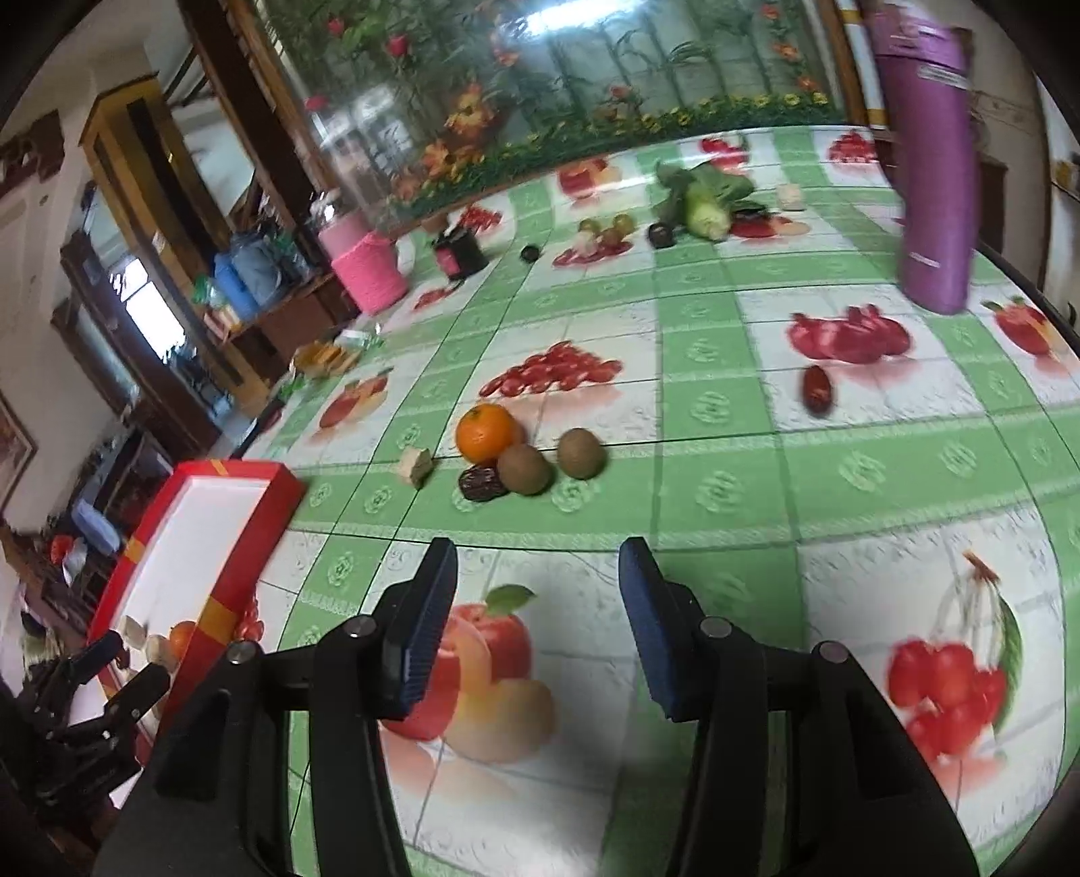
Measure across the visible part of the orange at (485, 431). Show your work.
True size ≈ 3.2 cm
Endpoints: (460, 451), (509, 413)
Size in the image = √((509 - 460)² + (451 - 413)²) = 62 px
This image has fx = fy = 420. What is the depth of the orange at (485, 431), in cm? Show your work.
Depth = focal length · true size / size in the image = 420 · 3.2 / 62 = 21.7 cm
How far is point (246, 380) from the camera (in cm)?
187.5
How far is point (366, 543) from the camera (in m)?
0.219
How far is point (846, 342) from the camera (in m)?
0.189
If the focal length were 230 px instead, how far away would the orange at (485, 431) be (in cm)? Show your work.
Depth = focal length · true size / size in the image = 230 · 3.2 / 62 = 11.9 cm
